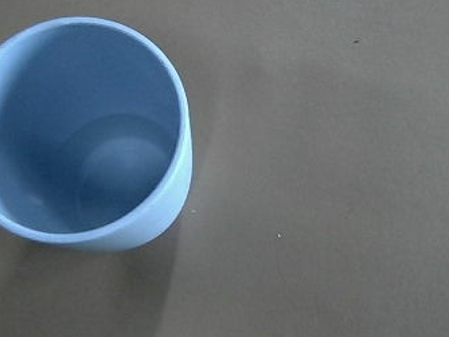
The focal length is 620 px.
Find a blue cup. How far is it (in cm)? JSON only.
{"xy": [73, 125], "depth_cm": 29.4}
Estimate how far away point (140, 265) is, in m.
0.297
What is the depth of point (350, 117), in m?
0.317
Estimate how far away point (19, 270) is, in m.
0.298
